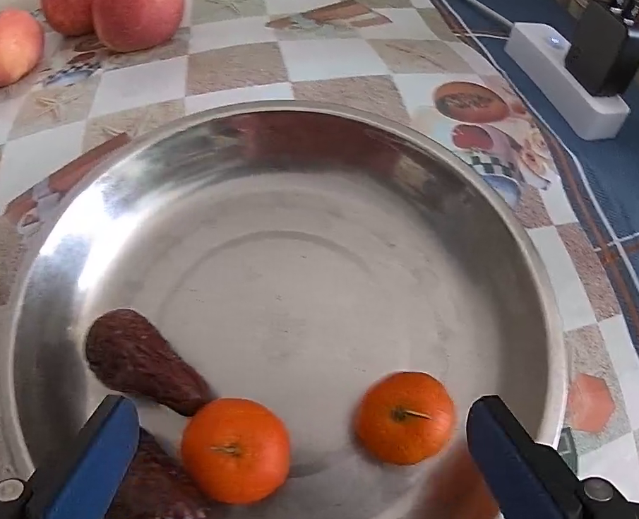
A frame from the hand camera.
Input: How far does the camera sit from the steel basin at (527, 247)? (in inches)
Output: around 6.9 inches
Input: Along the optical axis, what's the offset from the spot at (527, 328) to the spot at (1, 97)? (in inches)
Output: around 4.1 inches
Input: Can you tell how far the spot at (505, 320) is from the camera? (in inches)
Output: around 7.0 inches
